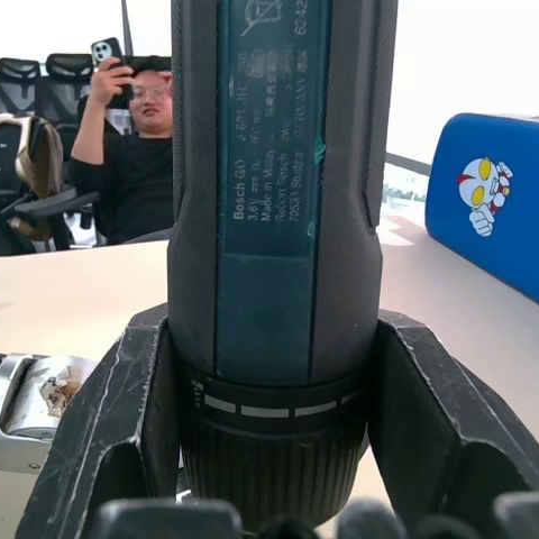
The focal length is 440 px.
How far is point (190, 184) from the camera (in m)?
0.067
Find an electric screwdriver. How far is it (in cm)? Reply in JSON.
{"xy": [279, 151], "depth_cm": 6.2}
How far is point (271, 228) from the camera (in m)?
0.064
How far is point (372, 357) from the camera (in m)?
0.077
